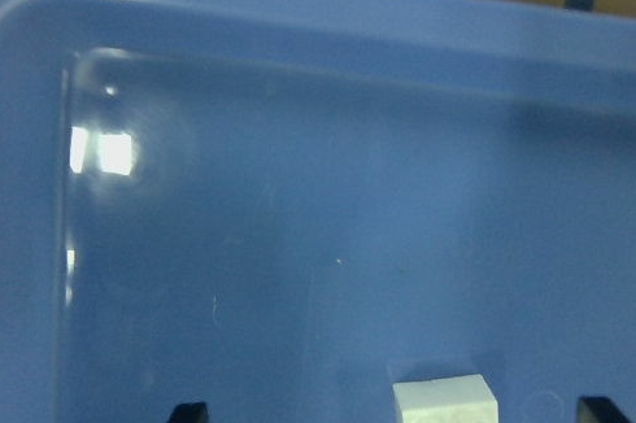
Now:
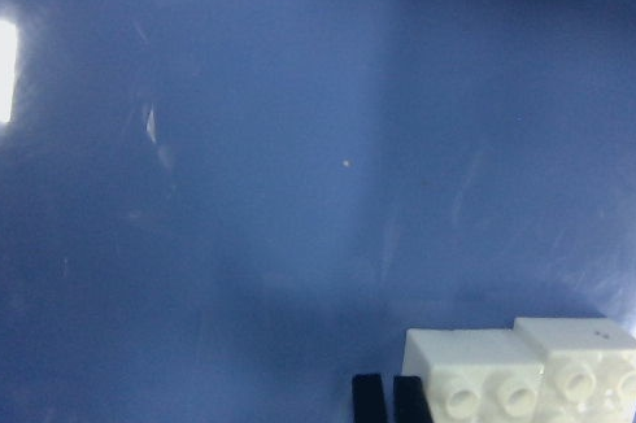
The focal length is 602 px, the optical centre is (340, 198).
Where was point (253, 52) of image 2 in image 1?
[245, 181]
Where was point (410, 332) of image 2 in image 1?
[394, 386]
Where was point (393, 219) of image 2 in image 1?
[367, 293]
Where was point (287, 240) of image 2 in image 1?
[286, 315]
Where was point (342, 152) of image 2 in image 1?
[319, 245]
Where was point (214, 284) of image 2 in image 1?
[235, 351]
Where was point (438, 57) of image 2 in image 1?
[384, 168]
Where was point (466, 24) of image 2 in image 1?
[403, 141]
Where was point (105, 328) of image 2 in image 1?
[159, 388]
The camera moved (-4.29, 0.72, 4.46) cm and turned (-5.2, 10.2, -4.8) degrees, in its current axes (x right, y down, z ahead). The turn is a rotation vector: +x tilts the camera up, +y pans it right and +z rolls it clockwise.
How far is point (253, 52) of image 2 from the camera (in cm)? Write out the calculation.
Same point in image 1: (245, 181)
Lens distortion: small
With the camera's turn undone = (245, 181) rotated by (5.2, -10.2, 4.8) degrees = (134, 111)
Disparity in x = 134 - 253 = -119 px
Pixels from centre = 134 - 340 = -206 px
Depth = (focal length * move right - pixels from centre * move ahead) / disparity = (602 * (-4.29) - (-206) * 4.46) / (-119) = (-2582.58 - (-918.76)) / (-119) = -1663.82 / (-119) = 14.0 cm
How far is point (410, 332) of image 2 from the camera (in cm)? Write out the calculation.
Same point in image 1: (394, 386)
Lens distortion: small
With the camera's turn undone = (394, 386) rotated by (5.2, -10.2, 4.8) degrees = (273, 327)
Disparity in x = 273 - 410 = -137 px
Pixels from centre = 273 - 340 = -67 px
Depth = (focal length * move right - pixels from centre * move ahead) / disparity = (602 * (-4.29) - (-67) * 4.46) / (-137) = (-2582.58 - (-298.82)) / (-137) = -2283.76 / (-137) = 16.7 cm
